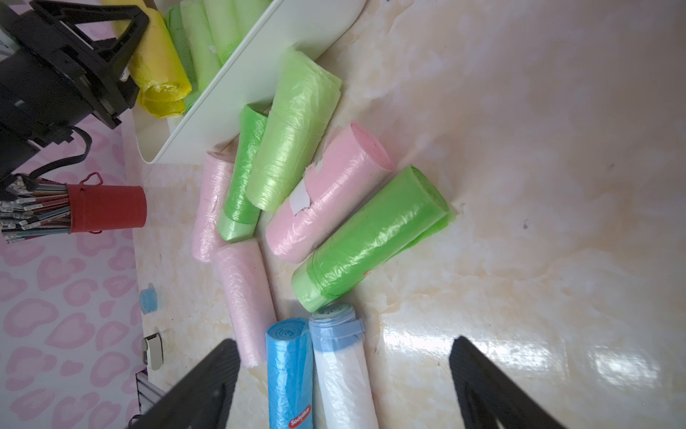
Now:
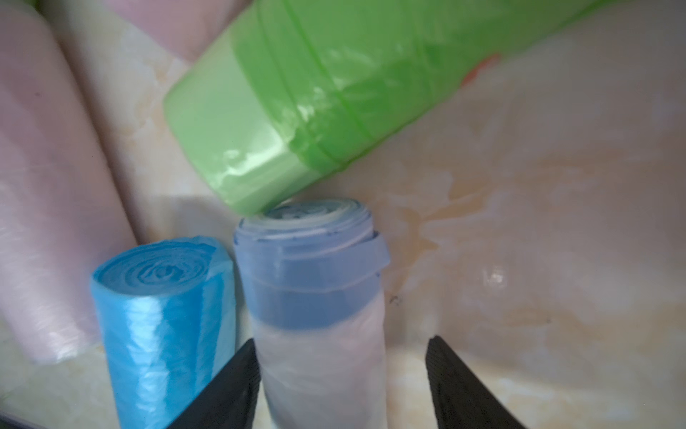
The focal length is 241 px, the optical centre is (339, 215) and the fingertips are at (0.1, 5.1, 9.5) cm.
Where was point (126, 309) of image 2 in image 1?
[276, 345]
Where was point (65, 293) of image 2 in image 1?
[256, 339]
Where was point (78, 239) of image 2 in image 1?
[261, 318]
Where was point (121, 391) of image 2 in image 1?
[270, 380]
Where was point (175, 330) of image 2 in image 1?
[290, 355]
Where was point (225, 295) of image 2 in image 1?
[307, 343]
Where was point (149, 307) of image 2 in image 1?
[283, 345]
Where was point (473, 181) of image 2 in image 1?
[393, 298]
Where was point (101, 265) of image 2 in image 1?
[268, 328]
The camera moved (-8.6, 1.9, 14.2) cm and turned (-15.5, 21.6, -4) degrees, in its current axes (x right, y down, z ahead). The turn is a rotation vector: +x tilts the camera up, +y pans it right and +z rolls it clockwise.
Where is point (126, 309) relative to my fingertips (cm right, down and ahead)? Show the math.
Match in image 1: (276, 345)
Lens distortion: small
Without the rotation = (276, 345) rotated by (15.5, -21.6, 4) degrees = (168, 277)
Disparity in x = 168 - 126 = 42 px
Pixels from centre = 168 - 339 = -171 px
Depth = (focal length * move right - pixels from centre * move ahead) / disparity = (241 * (-8.6) - (-171) * 14.2) / 42 = (-2072.6 - (-2428.2)) / 42 = 355.6 / 42 = 8.5 cm
Right of the camera: about -7.5 cm
Down from the camera: about 3.1 cm
From the fingertips = (right, down, depth) - fingertips = (-7.5, 3.1, 8.5) - (0.1, 5.1, 9.5) = (-7.6, -2.0, -1.0) cm
If I closed now, would that point be between the fingertips? no
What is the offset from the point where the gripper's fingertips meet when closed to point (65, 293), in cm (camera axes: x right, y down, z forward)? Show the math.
Match in image 1: (256, 339)
Lens distortion: small
Without the rotation = (256, 339) rotated by (15.5, -21.6, 4) degrees = (141, 273)
Disparity in x = 141 - 65 = 76 px
Pixels from centre = 141 - 339 = -198 px
Depth = (focal length * move right - pixels from centre * move ahead) / disparity = (241 * (-8.6) - (-198) * 14.2) / 76 = (-2072.6 - (-2811.6)) / 76 = 739 / 76 = 9.7 cm
Right of the camera: about -11.1 cm
Down from the camera: about 3.0 cm
From the fingertips = (right, down, depth) - fingertips = (-11.1, 3.0, 9.7) - (0.1, 5.1, 9.5) = (-11.2, -2.1, 0.2) cm
If I closed now, would that point be between the fingertips? no
